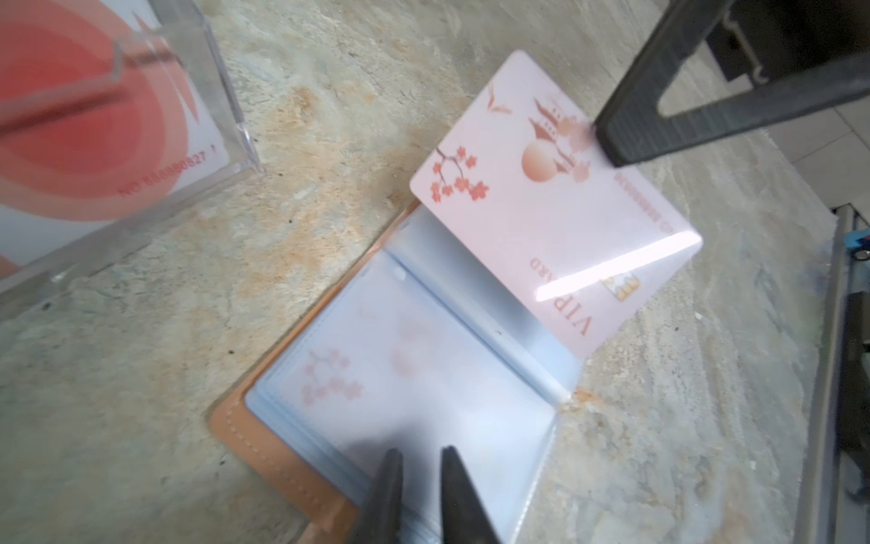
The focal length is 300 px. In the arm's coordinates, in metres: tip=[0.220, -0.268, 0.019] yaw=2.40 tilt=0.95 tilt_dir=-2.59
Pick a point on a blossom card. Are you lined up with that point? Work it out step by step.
Blossom card: pixel (353, 376)
Spot straight below the gripper: (414, 456)
Error right in the image ~ -0.022 m
Error up in the image ~ 0.023 m
Image right, in the arm's axes = (cos(yaw), sin(yaw)) = (cos(2.40), sin(2.40)) = (-0.737, 0.675)
Image up, in the arm's axes = (-sin(yaw), cos(yaw)) = (-0.675, -0.737)
Move = error right * image right + error up * image up = -0.022 * (-0.737, 0.675) + 0.023 * (-0.675, -0.737) = (0.001, -0.032) m
Target = tip + move = (0.220, -0.268) + (0.001, -0.032) = (0.221, -0.300) m
Length of the move = sqrt(0.001**2 + (-0.032)**2) = 0.032 m
Lined up (within 0.02 m)? 0.032 >= 0.02, so no
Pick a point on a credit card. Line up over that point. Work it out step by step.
Credit card: pixel (540, 226)
Spot straight below the gripper: (414, 456)
Error right in the image ~ 0.032 m
Error up in the image ~ 0.069 m
Image right, in the arm's axes = (cos(yaw), sin(yaw)) = (cos(2.40), sin(2.40)) = (-0.737, 0.675)
Image up, in the arm's axes = (-sin(yaw), cos(yaw)) = (-0.675, -0.737)
Move = error right * image right + error up * image up = 0.032 * (-0.737, 0.675) + 0.069 * (-0.675, -0.737) = (-0.070, -0.029) m
Target = tip + move = (0.220, -0.268) + (-0.070, -0.029) = (0.150, -0.297) m
Length of the move = sqrt((-0.070)**2 + (-0.029)**2) = 0.076 m
Lined up to begin with (within 0.02 m)? 0.076 >= 0.02, so no
